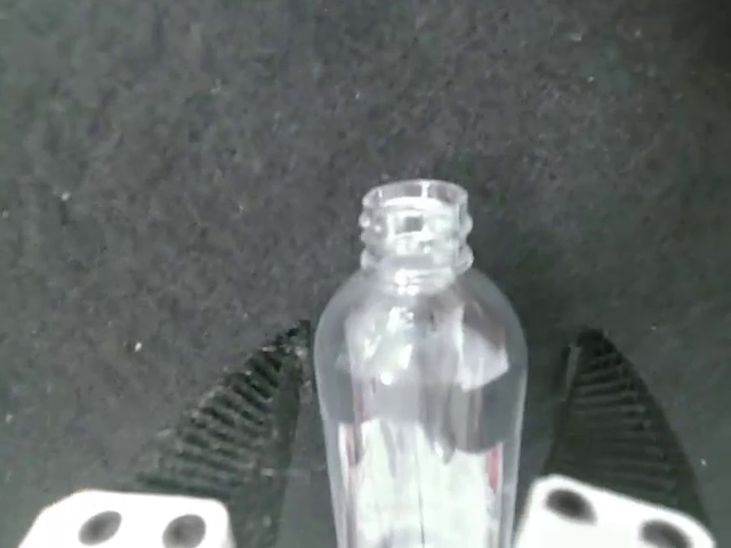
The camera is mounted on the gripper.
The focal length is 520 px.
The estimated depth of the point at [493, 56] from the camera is 105 millimetres.
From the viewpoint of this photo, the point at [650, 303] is 127 millimetres away.
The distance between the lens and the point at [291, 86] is 107 millimetres.
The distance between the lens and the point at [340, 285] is 124 millimetres.
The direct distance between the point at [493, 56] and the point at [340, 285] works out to 60 millimetres.
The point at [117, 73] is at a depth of 106 millimetres.
